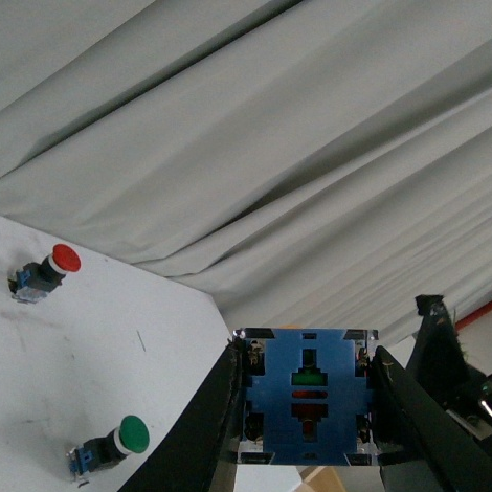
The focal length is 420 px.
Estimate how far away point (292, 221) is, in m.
0.821
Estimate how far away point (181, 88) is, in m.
0.459
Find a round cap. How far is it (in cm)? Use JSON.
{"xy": [133, 433], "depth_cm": 41.7}
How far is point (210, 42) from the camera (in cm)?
43.0
